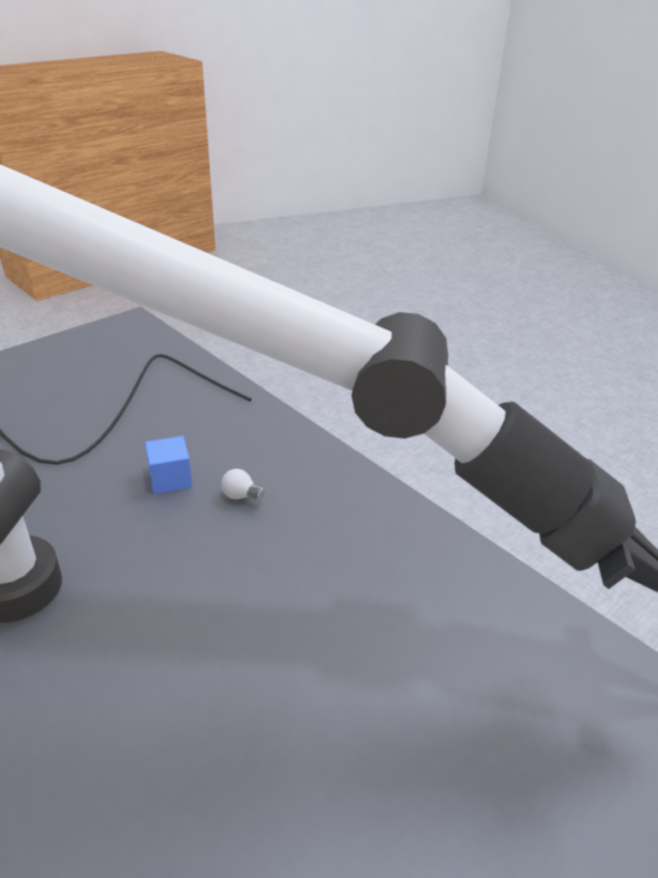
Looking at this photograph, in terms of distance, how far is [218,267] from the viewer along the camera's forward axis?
1.412ft

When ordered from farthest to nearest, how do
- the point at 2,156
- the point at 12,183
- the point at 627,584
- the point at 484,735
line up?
the point at 2,156, the point at 627,584, the point at 484,735, the point at 12,183

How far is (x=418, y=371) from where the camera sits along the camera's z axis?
43.0 centimetres

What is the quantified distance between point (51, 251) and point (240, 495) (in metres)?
0.36

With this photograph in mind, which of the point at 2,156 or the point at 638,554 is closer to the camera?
the point at 638,554

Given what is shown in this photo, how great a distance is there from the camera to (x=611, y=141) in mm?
3211

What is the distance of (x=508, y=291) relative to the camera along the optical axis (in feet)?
10.16

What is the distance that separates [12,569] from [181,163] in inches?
110.38

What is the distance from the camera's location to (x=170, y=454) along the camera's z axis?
73.5 centimetres

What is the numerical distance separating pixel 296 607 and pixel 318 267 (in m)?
2.79

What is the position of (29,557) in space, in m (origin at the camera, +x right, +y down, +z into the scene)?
(-0.257, 0.102, 0.603)

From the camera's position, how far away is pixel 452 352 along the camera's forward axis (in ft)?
8.68

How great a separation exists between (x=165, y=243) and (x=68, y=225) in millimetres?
56

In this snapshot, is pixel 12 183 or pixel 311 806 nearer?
pixel 12 183

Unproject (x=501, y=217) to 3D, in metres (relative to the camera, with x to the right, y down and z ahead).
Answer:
(0.956, -1.226, 3.886)

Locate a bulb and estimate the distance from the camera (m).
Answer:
(241,485), 0.722 m

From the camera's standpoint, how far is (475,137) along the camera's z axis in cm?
398.2

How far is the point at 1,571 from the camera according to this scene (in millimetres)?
587
